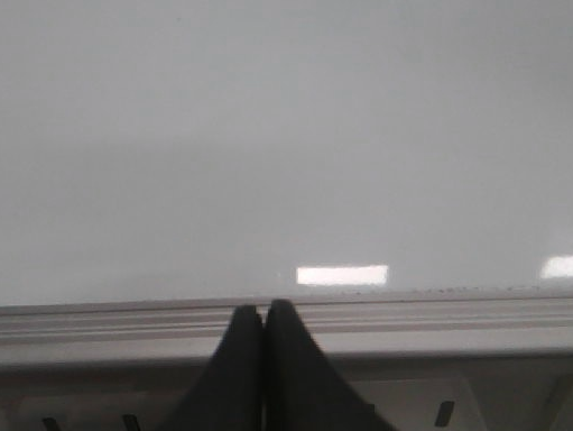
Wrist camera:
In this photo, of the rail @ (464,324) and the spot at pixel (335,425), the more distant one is the rail @ (464,324).
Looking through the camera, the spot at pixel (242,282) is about 215 millimetres away.
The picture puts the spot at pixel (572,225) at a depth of 221 millimetres.
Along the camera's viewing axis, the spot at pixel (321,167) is 219 millimetres out.
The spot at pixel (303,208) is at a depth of 218 millimetres.
